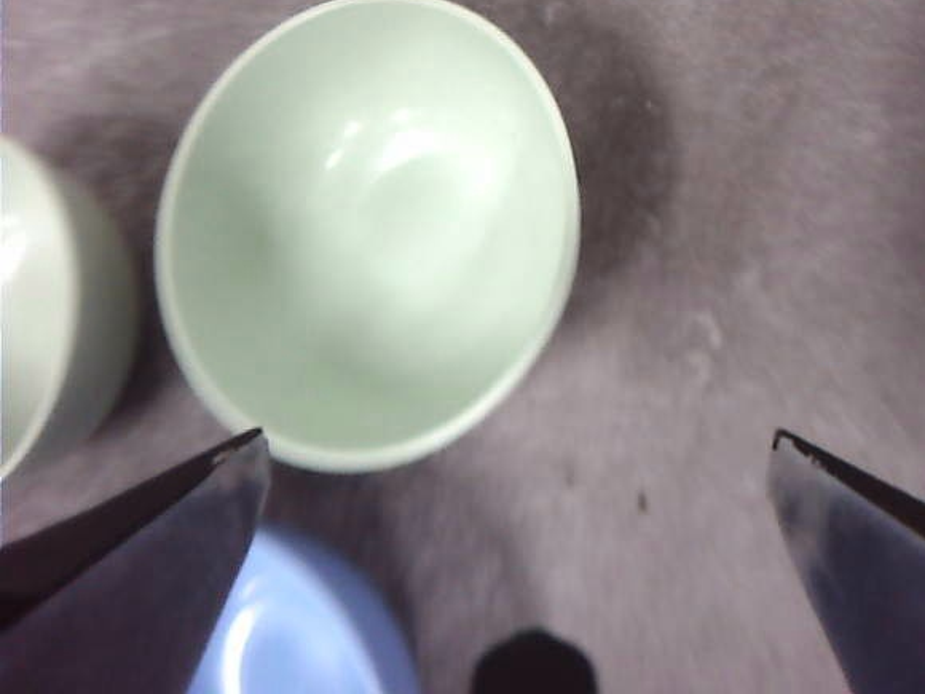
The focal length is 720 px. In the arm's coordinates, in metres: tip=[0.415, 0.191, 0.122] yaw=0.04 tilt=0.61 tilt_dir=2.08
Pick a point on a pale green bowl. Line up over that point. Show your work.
Pale green bowl: pixel (367, 230)
Going straight down, the gripper lands at: (618, 441)
Gap right in the picture: about -0.090 m
Gap up in the picture: about 0.075 m
Picture right, in the arm's axes = (cos(yaw), sin(yaw)) = (cos(0.04), sin(0.04)) = (0.999, 0.040)
Picture up, in the arm's axes = (-sin(yaw), cos(yaw)) = (-0.040, 0.999)
Move = gap right * picture right + gap up * picture up = -0.090 * (0.999, 0.040) + 0.075 * (-0.040, 0.999) = (-0.093, 0.071) m
Target = tip + move = (0.415, 0.191) + (-0.093, 0.071) = (0.322, 0.262) m
Distance to move = sqrt((-0.093)^2 + 0.071^2) = 0.117 m
Already lined up (within 0.02 m)? 0.117 >= 0.02, so no
